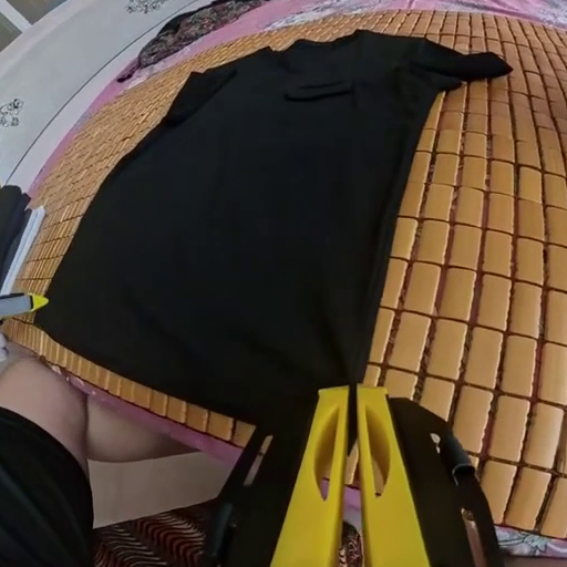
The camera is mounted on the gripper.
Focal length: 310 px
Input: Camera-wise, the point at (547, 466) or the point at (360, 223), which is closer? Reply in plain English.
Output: It looks like the point at (547, 466) is nearer.
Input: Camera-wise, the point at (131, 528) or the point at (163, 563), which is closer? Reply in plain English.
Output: It looks like the point at (163, 563) is nearer.
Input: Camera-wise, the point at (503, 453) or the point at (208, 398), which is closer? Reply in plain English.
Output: It looks like the point at (503, 453) is nearer.
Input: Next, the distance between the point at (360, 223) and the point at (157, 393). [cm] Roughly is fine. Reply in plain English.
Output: 23 cm
